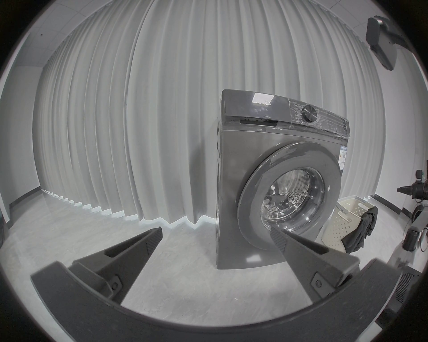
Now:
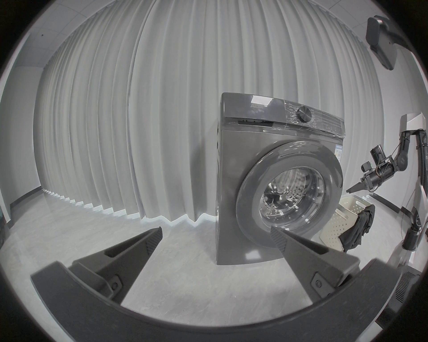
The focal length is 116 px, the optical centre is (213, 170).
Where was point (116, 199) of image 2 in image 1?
[114, 200]
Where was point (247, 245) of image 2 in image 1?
[248, 249]
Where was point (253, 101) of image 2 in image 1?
[255, 99]
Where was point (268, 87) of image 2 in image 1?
[270, 85]
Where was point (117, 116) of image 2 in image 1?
[114, 116]
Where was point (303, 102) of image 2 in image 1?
[306, 101]
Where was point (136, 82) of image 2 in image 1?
[134, 81]
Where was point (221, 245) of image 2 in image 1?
[221, 250]
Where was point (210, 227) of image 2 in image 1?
[210, 229]
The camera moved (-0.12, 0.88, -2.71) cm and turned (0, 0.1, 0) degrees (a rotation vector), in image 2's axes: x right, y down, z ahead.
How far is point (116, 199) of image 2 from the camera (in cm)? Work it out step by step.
Match in image 1: (114, 200)
Lens distortion: too large to triangulate
Estimated depth ≈ 90.7 cm
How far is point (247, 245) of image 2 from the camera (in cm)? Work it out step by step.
Match in image 1: (248, 249)
Lens distortion: too large to triangulate
Estimated depth ≈ 50.3 cm
